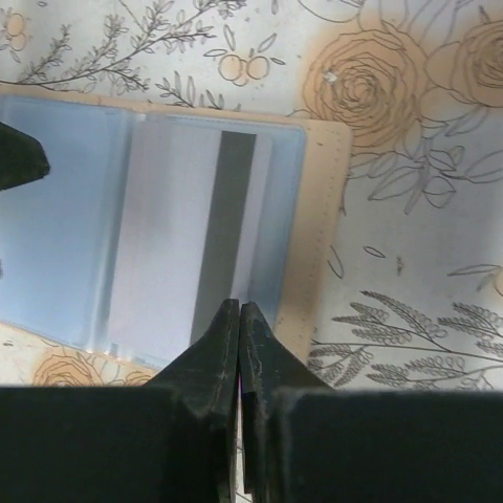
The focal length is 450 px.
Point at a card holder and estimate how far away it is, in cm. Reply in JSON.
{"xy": [154, 231], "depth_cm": 17.4}
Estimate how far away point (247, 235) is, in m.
0.162
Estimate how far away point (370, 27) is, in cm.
14.8
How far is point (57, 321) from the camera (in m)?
0.193
